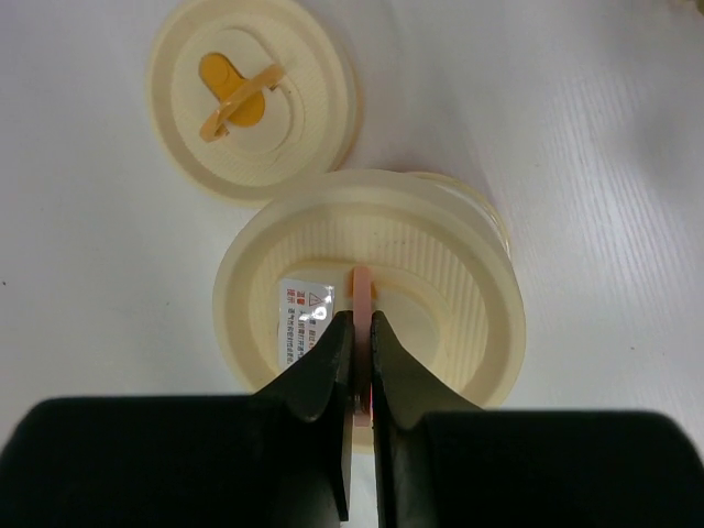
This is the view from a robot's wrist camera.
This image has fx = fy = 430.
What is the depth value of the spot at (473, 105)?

I'd estimate 27.4 centimetres.

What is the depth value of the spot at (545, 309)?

I'd estimate 30.6 centimetres.

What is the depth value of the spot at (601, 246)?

I'd estimate 28.8 centimetres.

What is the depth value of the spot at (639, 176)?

I'd estimate 27.1 centimetres.

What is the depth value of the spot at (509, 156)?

I'd estimate 28.0 centimetres.

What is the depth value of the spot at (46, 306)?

I'd estimate 37.2 centimetres.

